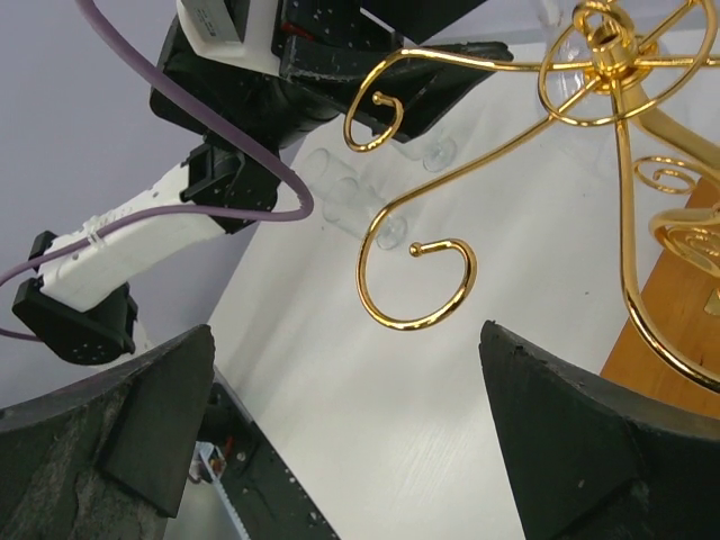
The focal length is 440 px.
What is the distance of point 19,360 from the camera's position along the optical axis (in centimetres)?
82.8

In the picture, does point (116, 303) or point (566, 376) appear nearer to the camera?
point (566, 376)

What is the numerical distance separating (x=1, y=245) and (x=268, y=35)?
759 mm

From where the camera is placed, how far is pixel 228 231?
0.397 metres

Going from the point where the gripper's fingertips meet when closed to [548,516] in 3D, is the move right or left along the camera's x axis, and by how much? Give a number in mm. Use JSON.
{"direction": "right", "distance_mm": 46}

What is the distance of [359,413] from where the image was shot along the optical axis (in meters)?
0.589

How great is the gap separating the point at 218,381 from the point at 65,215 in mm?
411

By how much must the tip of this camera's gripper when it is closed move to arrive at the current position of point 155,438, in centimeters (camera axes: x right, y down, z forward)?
(-4.4, 1.9, -4.6)

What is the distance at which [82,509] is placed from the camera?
0.249 feet

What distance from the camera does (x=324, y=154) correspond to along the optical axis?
0.662m

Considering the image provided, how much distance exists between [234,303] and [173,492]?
82.4 centimetres

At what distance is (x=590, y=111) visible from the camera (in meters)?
0.515

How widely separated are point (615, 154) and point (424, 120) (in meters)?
0.312

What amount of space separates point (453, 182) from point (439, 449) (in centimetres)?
35.1

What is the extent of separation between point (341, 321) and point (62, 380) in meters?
0.629

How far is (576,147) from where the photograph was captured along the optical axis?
1.673 ft

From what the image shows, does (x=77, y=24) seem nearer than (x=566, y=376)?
No

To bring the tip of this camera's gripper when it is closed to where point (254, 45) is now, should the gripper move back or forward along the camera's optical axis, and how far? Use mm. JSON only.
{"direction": "forward", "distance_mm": 96}

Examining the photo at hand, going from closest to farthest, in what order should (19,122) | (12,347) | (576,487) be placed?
1. (576,487)
2. (19,122)
3. (12,347)

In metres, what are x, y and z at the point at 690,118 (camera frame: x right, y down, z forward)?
(0.331, -0.155, 0.437)

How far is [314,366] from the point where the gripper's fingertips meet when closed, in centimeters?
54.8

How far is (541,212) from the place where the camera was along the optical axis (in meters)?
0.512

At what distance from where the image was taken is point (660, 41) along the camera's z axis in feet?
1.596

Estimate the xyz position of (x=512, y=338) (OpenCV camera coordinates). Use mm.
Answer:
(44, 18, 126)

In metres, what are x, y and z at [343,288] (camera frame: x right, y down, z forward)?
(-0.025, 0.023, 0.698)

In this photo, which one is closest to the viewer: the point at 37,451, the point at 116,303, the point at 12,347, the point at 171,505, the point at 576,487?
the point at 37,451

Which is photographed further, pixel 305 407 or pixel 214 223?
pixel 305 407
